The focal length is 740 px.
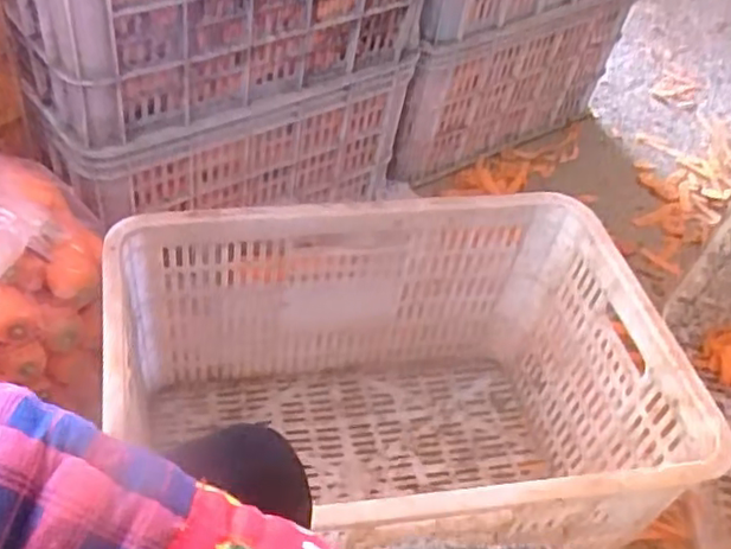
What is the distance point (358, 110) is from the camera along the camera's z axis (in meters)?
1.073

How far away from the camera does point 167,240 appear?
2.494 ft

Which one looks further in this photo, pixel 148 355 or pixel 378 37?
pixel 378 37

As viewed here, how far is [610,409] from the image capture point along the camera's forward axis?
818mm

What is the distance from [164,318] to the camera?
84.0 cm

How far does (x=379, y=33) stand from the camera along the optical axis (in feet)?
3.324

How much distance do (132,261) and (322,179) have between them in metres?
0.426

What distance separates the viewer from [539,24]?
3.982 ft

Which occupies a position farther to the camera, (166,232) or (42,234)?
(166,232)

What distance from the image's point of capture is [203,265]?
80.6cm

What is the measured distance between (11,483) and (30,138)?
0.712 meters

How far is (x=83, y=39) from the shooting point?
0.740 meters

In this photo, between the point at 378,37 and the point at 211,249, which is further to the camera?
the point at 378,37

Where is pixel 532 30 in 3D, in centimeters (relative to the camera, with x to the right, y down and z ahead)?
(25.7, -38.0, 121.6)

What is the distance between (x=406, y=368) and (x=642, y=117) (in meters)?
0.867

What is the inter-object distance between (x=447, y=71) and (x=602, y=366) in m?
0.541

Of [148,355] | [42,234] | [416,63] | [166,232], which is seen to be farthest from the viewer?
[416,63]

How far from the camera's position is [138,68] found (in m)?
0.787

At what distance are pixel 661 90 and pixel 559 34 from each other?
52.0cm

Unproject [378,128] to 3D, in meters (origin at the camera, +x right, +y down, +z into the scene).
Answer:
(0.017, -0.218, 1.133)

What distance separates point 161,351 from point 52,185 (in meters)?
0.243

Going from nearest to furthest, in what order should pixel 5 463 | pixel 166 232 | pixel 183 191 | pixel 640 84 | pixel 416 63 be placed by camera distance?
pixel 5 463 → pixel 166 232 → pixel 183 191 → pixel 416 63 → pixel 640 84

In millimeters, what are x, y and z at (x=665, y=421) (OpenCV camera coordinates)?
(287, 143, 741)
